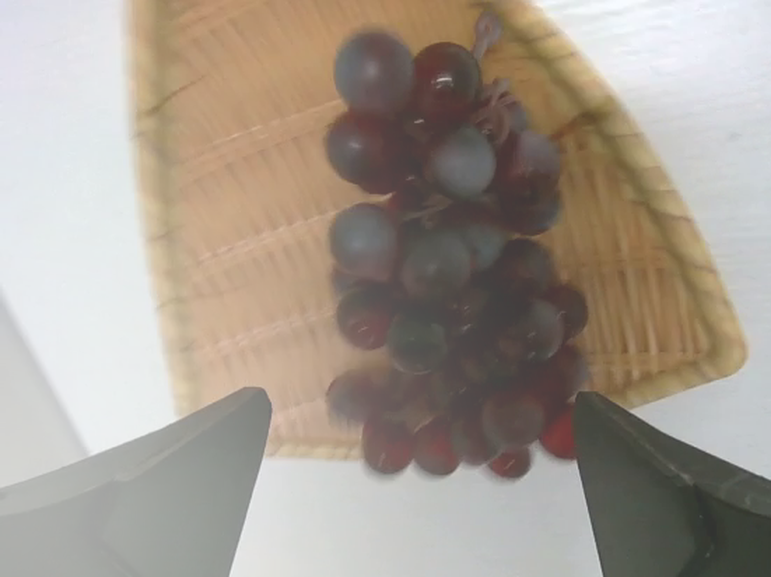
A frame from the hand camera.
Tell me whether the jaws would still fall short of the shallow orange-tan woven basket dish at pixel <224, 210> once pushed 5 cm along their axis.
Yes

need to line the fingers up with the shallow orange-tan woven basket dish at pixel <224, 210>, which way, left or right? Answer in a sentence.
I'd say left.

